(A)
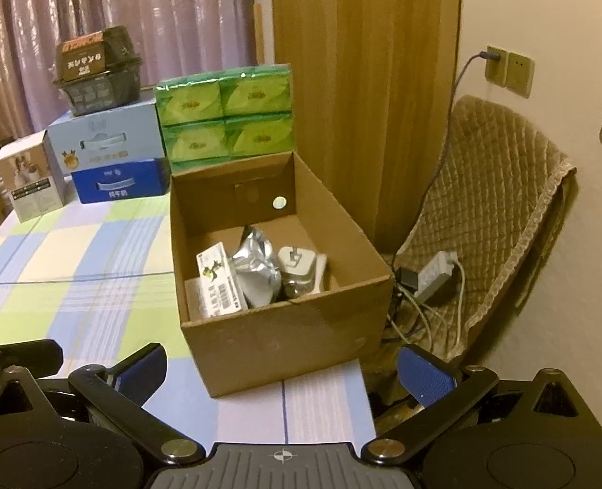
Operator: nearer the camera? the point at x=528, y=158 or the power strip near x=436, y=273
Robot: The point at x=528, y=158.
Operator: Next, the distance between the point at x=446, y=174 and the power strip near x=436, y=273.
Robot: 264 millimeters.
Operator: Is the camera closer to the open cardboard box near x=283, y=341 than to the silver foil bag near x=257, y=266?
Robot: Yes.
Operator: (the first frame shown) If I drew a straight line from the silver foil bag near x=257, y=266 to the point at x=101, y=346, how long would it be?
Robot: 247 millimeters.
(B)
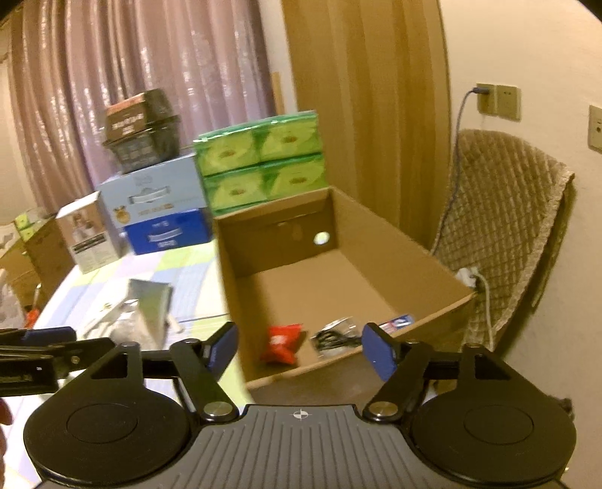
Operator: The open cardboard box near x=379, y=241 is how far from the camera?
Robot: 369 millimeters.
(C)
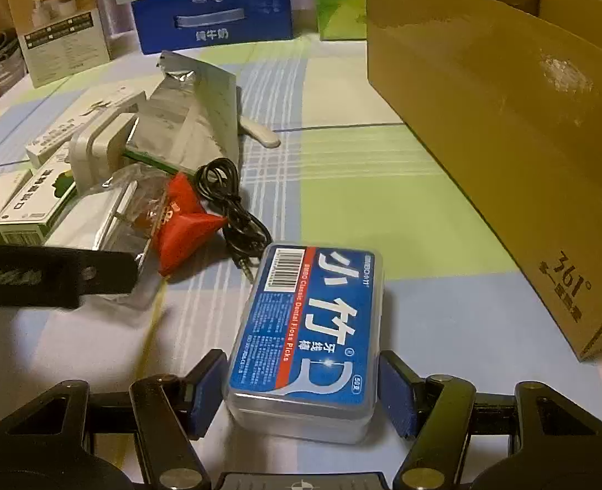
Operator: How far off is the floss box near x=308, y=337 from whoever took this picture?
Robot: 129 millimeters.
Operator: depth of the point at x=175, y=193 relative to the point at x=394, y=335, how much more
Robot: 51 millimeters.
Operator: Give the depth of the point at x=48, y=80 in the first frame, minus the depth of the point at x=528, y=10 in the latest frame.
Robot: 936 millimeters.
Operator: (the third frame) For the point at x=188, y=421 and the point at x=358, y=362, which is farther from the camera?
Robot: The point at x=358, y=362.
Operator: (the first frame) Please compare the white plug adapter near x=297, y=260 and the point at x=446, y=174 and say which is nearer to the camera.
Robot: The white plug adapter near x=297, y=260.
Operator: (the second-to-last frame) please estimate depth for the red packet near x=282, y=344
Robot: 339 millimeters.
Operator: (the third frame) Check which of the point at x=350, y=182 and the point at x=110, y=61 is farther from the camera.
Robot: The point at x=110, y=61.
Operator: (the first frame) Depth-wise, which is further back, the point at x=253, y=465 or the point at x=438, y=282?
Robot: The point at x=438, y=282.
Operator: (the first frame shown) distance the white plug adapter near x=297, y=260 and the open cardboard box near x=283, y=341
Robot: 178 millimeters.
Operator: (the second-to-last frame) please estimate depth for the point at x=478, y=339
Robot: 637 millimeters.
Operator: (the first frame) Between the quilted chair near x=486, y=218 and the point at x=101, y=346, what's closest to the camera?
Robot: The point at x=101, y=346.
